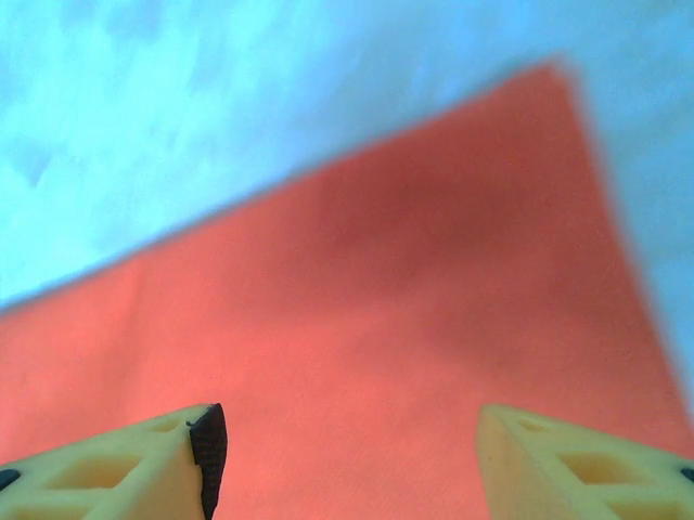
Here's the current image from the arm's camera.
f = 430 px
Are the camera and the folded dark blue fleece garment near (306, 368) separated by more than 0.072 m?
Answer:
This photo doesn't show any folded dark blue fleece garment.
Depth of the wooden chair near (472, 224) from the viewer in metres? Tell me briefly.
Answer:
There isn't a wooden chair in this view.
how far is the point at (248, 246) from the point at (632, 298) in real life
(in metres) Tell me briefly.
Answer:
My estimate is 0.127 m.
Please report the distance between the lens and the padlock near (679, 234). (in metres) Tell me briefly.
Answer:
No padlock in view, so I can't say.
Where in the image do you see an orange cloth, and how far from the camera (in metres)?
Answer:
(369, 314), 0.145 m
